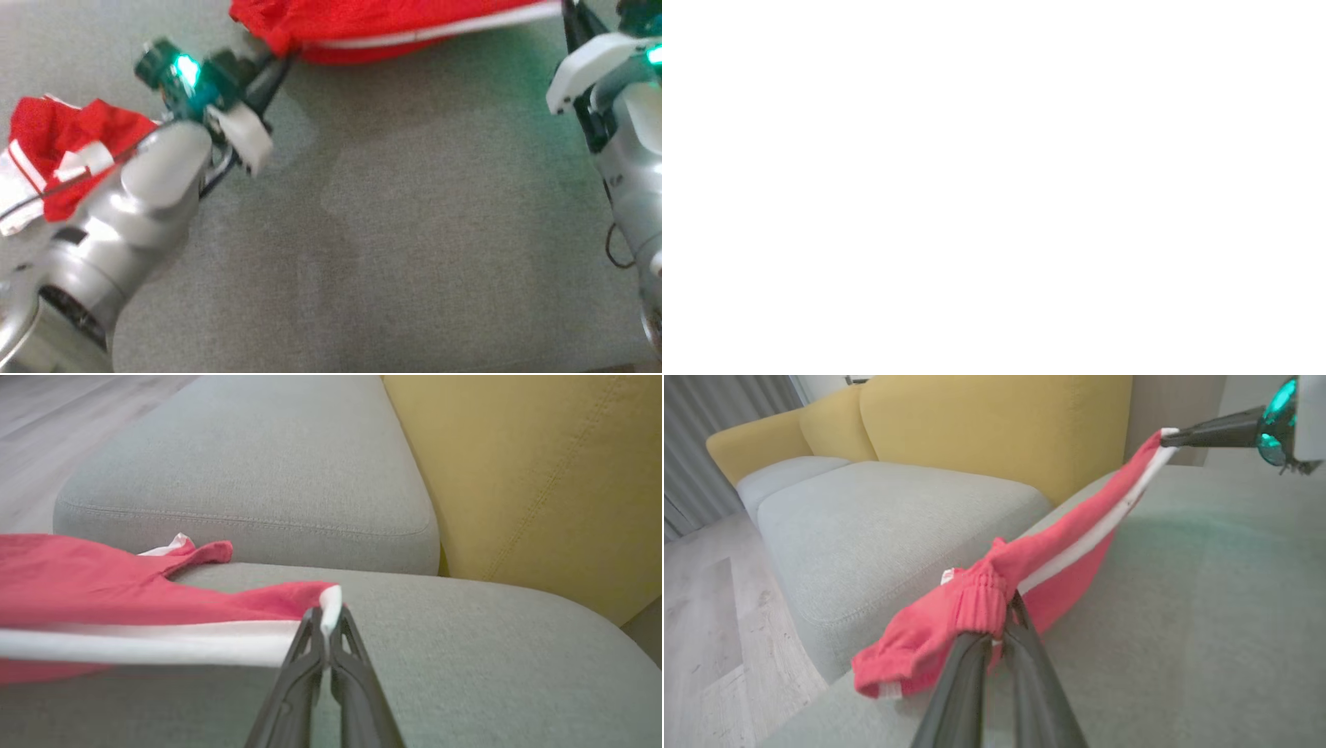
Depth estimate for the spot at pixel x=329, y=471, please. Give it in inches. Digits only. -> 17.8
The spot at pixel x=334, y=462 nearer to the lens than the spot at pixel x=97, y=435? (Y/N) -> Y
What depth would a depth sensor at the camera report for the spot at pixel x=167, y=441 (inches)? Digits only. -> 18.4
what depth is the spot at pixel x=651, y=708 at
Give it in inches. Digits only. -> 8.3
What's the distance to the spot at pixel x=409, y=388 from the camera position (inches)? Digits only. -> 32.7
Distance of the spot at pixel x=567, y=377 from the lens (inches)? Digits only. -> 12.2
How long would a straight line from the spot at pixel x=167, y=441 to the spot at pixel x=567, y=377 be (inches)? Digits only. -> 19.9
